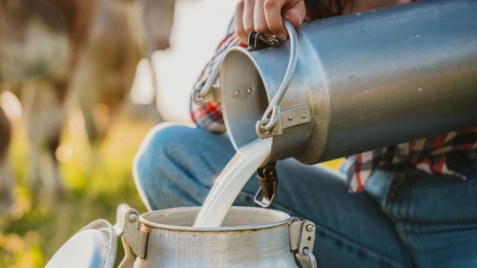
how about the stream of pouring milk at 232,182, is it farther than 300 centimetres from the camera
no
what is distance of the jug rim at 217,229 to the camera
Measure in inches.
It's 53.0 inches away.
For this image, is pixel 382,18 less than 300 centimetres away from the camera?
yes
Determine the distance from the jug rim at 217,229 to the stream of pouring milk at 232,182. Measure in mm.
Around 126 millimetres, point to point.
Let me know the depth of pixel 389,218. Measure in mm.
Its depth is about 1817 millimetres.
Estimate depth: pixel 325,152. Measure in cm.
About 150.4 centimetres.
